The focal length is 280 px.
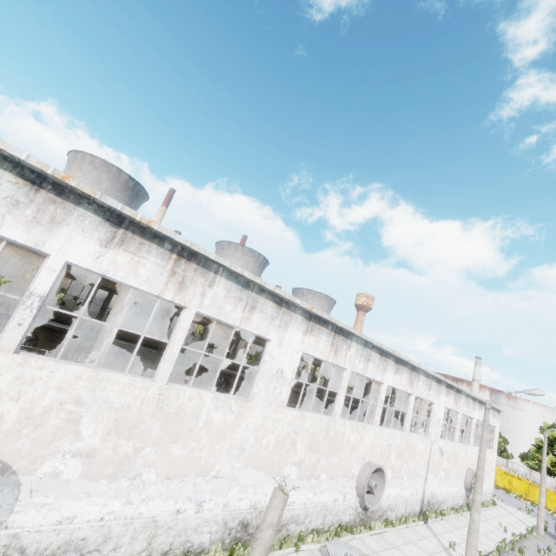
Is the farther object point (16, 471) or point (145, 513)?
point (145, 513)

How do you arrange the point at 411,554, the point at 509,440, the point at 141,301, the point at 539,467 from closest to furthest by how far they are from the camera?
1. the point at 411,554
2. the point at 141,301
3. the point at 539,467
4. the point at 509,440

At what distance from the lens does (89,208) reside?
8062 millimetres

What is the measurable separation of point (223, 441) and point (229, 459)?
810mm

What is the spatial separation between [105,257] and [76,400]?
4.11m

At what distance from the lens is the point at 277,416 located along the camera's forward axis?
1228 cm

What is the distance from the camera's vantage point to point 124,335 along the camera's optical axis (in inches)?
977

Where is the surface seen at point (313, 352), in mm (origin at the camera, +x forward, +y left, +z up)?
(13703, -1734, -3661)

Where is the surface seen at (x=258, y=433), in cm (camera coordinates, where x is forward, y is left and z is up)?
(1165, 82, -650)

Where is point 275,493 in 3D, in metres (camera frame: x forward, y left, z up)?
(6.30, 0.05, -4.89)

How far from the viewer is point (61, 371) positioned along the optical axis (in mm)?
7625

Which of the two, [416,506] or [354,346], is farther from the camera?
[416,506]

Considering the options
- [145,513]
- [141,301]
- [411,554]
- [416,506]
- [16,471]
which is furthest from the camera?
[141,301]

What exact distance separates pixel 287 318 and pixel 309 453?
680cm

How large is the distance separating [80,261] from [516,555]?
31903 mm

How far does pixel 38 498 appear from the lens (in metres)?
7.31

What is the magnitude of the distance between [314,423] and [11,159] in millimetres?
14907

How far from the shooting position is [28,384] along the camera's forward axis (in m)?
7.20

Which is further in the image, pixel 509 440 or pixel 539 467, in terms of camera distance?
pixel 509 440

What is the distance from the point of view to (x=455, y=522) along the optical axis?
21609mm

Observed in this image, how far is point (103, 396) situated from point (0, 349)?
110 inches

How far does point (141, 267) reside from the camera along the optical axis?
8.90m

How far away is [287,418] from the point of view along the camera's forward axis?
12.7 metres
